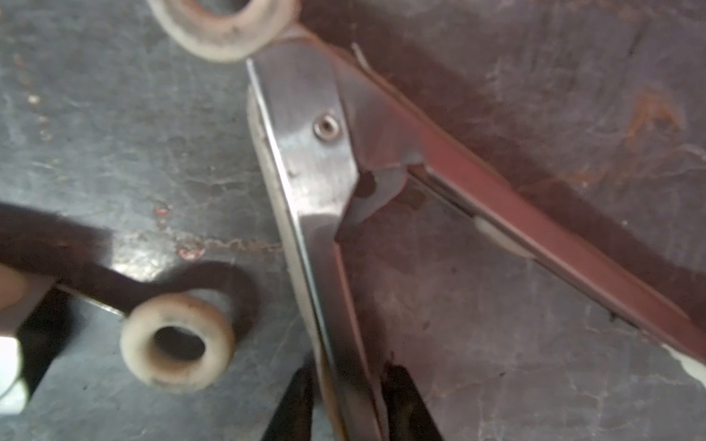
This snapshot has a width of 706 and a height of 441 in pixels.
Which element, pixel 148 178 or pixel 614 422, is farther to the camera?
pixel 614 422

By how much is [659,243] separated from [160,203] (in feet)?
0.47

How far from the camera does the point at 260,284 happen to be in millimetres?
90

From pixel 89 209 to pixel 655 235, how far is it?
6.15 inches

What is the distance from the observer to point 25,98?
6.5cm

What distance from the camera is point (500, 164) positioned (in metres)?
0.09

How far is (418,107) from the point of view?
0.08m

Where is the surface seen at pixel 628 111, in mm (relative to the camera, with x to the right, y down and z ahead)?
(75, -28, 98)

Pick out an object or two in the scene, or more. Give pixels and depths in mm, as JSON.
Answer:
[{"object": "table", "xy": [558, 13], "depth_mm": 84}]

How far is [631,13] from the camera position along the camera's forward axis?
0.289 feet

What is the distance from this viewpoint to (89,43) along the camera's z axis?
0.211 ft

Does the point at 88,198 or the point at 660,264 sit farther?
the point at 660,264

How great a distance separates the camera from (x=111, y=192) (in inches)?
2.93

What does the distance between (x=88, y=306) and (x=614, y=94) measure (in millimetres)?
140

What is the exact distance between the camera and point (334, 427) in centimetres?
8.8

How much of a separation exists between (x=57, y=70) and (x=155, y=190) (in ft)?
0.09

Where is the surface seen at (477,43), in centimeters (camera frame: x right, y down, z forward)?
(2.9, -3.9, 8.2)

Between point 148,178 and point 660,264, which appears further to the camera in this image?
point 660,264
